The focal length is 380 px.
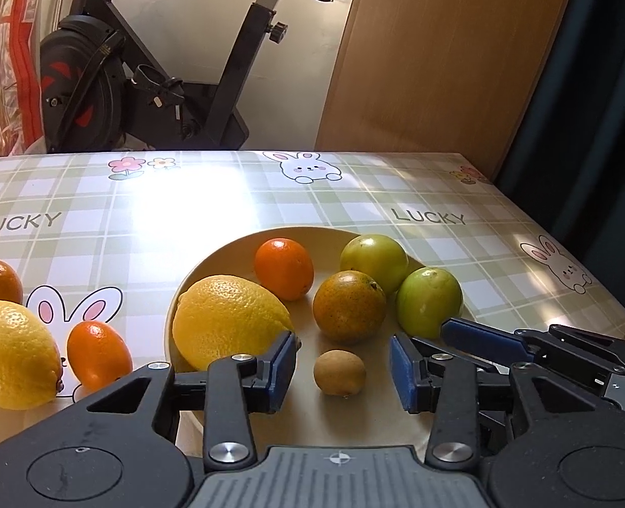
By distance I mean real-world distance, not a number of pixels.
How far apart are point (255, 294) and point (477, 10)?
0.52 meters

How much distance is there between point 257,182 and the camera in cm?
37.6

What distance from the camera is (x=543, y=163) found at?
0.50m

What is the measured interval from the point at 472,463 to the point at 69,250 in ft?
0.96

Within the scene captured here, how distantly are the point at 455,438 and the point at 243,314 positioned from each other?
127 mm

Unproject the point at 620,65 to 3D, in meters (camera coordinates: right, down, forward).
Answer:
(0.423, -0.265, 0.346)

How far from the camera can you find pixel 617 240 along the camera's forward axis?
36.7 cm

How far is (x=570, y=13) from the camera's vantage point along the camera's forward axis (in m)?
0.39

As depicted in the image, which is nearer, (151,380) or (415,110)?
(151,380)

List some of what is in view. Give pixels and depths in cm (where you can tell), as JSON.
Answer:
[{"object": "exercise bike", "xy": [145, 60]}, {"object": "green checked cloth", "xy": [95, 213], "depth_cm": 29.0}, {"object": "large lemon", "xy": [229, 322], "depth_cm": 17.2}, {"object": "wooden panel", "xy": [450, 35], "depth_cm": 46.5}, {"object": "cream plate", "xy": [267, 238], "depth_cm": 26.7}]

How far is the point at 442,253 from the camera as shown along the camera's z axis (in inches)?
13.29

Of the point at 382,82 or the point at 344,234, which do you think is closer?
the point at 344,234

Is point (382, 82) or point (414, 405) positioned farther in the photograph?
point (382, 82)

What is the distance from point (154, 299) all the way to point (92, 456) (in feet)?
0.63

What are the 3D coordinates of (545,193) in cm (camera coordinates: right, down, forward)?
(36.2, -9.4, 50.9)

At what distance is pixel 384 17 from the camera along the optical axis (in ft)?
1.54

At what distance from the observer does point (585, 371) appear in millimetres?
150

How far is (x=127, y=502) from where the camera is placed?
46mm
